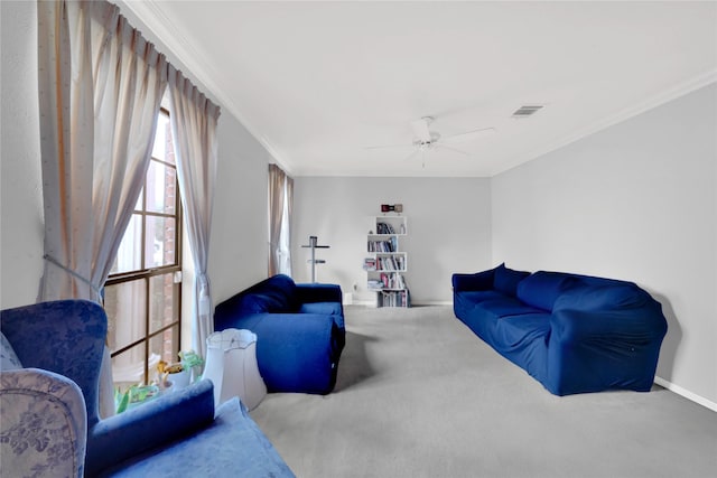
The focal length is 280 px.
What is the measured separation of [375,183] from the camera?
207 inches

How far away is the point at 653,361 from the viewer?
220 cm

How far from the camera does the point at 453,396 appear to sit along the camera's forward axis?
2.17m

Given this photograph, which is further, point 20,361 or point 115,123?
point 115,123

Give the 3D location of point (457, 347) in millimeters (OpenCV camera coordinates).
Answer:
(1140, 1249, 3172)

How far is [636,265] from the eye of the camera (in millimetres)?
2598

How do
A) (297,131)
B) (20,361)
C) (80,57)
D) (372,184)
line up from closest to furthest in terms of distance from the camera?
(20,361), (80,57), (297,131), (372,184)

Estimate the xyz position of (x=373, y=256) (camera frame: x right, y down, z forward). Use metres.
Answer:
(0.28, 0.34, 5.20)

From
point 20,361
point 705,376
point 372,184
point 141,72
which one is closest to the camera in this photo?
point 20,361

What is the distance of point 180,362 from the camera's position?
192 centimetres

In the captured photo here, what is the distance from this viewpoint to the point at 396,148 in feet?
12.3

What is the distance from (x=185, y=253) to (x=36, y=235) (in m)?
1.11

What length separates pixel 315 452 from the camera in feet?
5.16

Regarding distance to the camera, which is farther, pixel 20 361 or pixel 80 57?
pixel 80 57

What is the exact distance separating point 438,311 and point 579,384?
2.57 metres

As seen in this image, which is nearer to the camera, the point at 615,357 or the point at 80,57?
the point at 80,57

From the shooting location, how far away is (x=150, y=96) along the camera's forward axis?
1.50m

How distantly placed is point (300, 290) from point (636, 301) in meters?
3.32

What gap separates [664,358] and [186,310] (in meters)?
3.95

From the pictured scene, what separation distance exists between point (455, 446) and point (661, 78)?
3099 millimetres

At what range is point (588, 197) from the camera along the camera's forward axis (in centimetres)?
314

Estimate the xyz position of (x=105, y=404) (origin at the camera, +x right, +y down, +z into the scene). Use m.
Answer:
(-1.11, 0.73, 1.21)

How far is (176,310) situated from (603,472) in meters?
2.83
